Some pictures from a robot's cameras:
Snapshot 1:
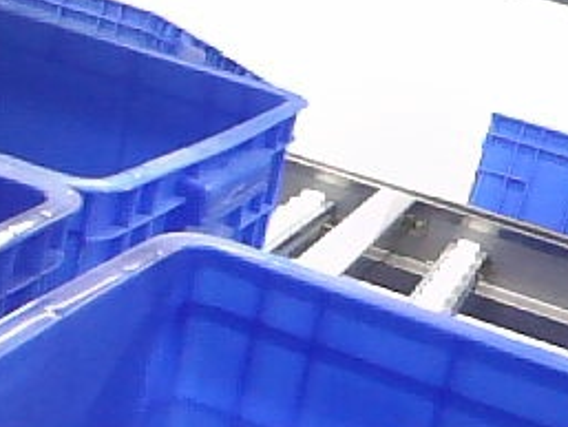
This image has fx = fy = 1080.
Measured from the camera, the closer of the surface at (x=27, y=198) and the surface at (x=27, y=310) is the surface at (x=27, y=310).
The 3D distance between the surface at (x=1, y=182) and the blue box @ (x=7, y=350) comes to fourteen centimetres.
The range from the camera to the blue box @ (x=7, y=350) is thirty-four centimetres.
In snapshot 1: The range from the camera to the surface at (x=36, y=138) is eighty centimetres.
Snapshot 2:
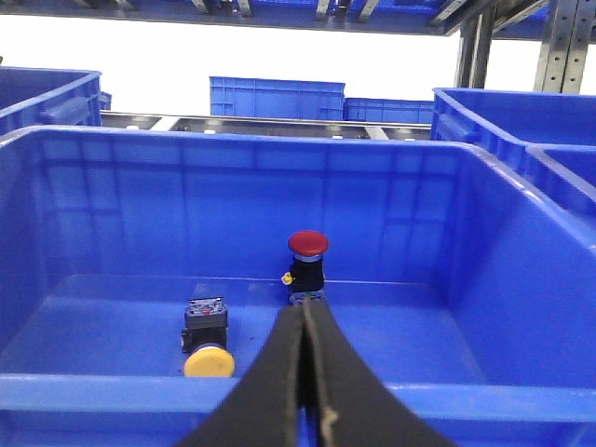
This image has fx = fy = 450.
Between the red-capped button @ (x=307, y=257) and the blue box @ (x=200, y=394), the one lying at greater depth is the red-capped button.
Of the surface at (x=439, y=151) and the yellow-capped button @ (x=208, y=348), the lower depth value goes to the yellow-capped button @ (x=208, y=348).
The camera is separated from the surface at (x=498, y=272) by thirty-five centimetres.
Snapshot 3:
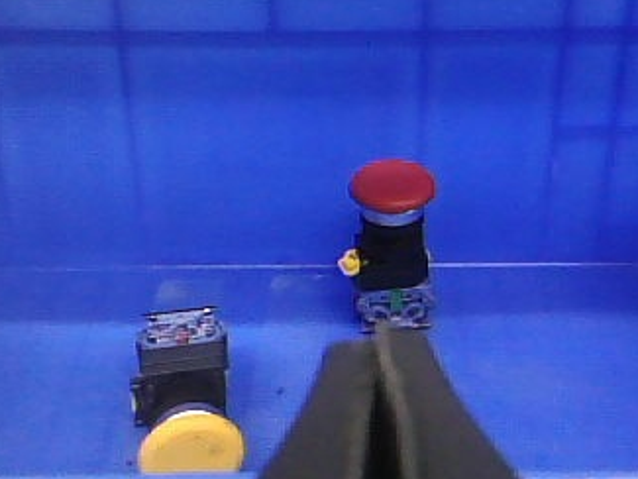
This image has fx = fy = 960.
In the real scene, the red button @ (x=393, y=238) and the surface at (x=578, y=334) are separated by ten centimetres, point to point.
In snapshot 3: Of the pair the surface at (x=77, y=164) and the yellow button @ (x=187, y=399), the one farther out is the surface at (x=77, y=164).
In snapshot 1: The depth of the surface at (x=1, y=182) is forty-seven centimetres.
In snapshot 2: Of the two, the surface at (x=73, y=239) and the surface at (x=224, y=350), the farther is the surface at (x=73, y=239).
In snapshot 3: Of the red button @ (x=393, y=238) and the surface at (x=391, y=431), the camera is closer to the surface at (x=391, y=431).
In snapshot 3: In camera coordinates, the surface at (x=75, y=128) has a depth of forty-three centimetres.
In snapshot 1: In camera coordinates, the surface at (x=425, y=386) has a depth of forty-three centimetres.
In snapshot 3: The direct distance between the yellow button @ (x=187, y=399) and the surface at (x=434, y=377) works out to twenty-seven centimetres.
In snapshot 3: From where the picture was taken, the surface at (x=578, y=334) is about forty-three centimetres away.
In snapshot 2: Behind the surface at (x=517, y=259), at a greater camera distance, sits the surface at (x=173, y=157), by eight centimetres.
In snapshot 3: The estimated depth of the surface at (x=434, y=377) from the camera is ten centimetres.
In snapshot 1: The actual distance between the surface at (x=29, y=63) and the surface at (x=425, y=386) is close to forty-six centimetres.
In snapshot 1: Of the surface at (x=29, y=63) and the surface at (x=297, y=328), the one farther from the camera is the surface at (x=29, y=63).
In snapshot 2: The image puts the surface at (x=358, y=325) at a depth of forty-one centimetres.
